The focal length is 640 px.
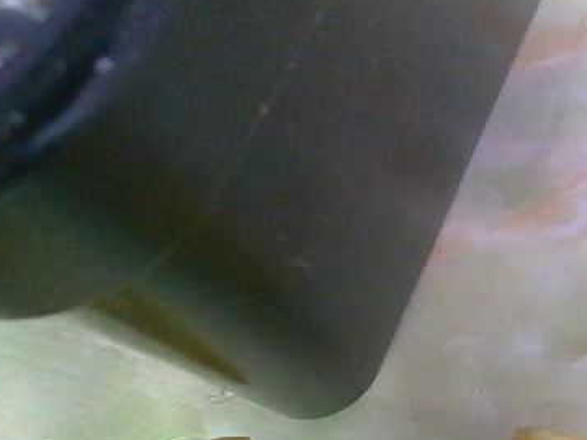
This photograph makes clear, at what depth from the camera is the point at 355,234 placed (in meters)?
0.08

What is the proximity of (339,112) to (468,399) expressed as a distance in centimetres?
5.5

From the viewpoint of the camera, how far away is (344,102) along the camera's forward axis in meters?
0.07

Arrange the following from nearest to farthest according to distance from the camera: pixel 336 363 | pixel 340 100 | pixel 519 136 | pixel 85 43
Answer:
pixel 85 43 → pixel 340 100 → pixel 336 363 → pixel 519 136

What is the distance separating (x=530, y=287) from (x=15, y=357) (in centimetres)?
9.7

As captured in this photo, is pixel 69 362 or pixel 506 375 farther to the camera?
pixel 69 362

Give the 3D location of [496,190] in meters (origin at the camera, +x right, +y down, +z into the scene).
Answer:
(0.037, -0.005, 0.112)

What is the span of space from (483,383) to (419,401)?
0.035 ft

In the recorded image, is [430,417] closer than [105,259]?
No

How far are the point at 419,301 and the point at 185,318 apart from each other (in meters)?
0.06

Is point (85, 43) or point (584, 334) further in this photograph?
point (584, 334)

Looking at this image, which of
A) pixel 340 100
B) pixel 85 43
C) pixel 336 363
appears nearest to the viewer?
pixel 85 43

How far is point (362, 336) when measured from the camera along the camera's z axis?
95 millimetres

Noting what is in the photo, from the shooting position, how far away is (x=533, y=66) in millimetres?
121

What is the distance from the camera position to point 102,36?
1.74 inches

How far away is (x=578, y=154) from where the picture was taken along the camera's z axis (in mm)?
110

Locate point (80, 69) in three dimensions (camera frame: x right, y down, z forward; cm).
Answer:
(-1.4, -1.0, 4.3)

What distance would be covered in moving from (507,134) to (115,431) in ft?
0.29

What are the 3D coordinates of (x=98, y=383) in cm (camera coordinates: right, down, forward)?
(-3.5, 3.0, 12.1)

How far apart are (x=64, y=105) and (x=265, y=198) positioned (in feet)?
0.08

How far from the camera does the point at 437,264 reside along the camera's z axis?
110mm

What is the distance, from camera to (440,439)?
0.10m

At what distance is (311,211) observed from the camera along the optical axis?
7.2cm
